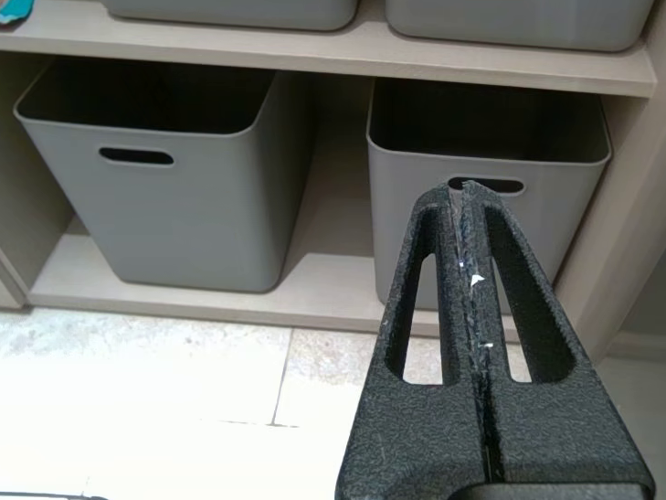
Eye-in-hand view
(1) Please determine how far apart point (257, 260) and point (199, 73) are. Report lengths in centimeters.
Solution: About 29.9 cm
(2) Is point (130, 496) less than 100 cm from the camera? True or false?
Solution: True
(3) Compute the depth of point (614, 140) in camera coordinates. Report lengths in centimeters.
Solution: About 58.3 cm
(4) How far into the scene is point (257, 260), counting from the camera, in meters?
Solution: About 0.795 m
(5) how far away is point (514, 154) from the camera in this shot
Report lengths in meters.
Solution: About 0.869 m
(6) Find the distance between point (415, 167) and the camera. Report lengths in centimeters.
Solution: About 60.9 cm
